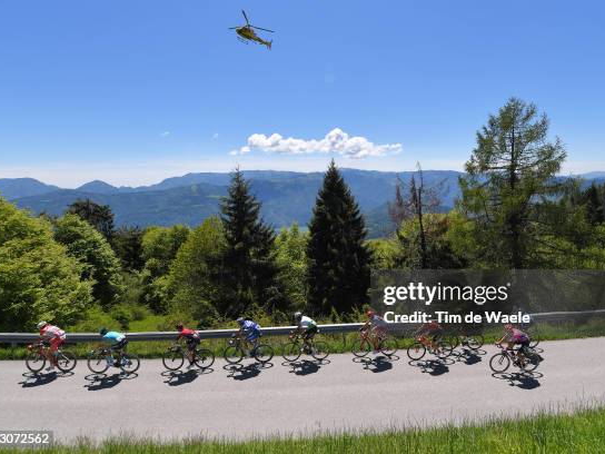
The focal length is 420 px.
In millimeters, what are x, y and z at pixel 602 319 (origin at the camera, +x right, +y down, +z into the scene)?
(12166, 3773, 16852)

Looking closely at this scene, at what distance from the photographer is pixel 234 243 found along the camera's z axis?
33341mm

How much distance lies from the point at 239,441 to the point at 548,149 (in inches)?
813

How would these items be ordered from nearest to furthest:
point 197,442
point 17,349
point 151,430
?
point 197,442, point 151,430, point 17,349

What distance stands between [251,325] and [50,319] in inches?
581

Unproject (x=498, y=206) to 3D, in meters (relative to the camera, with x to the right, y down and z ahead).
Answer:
(10.40, -1.08, 22.09)

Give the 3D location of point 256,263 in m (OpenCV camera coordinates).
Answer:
(-3.64, 2.86, 33.25)

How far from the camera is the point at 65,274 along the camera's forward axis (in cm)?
2966

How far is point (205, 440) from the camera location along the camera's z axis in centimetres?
843

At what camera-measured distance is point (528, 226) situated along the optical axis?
72.6 ft

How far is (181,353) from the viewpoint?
42.8 feet

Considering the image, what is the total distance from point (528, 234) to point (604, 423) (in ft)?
56.2

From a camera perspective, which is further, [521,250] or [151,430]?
[521,250]

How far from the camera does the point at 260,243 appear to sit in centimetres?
3381

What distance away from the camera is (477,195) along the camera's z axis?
2201cm

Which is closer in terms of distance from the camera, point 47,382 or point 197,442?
point 197,442

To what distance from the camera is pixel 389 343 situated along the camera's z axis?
1461 cm

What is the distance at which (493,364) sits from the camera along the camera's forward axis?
41.6 ft

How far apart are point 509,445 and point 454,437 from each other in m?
1.56

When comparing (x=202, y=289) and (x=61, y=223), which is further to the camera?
(x=61, y=223)

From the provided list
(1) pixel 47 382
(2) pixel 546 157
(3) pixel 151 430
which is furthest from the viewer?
(2) pixel 546 157

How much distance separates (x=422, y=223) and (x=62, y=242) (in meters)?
43.3

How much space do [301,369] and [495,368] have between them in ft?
19.0
